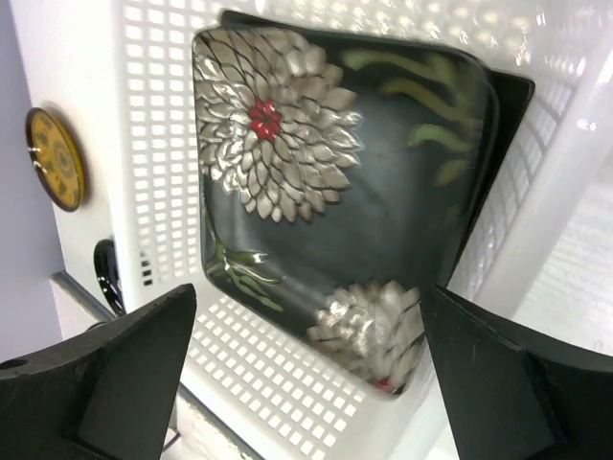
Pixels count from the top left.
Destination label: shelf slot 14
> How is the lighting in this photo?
The scene is brightly lit, with shiny highlights on some surfaces.
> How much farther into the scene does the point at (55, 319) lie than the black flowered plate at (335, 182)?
about 22.8 in
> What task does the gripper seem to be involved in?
Handling plates in a basket
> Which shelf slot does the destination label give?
Slot 14
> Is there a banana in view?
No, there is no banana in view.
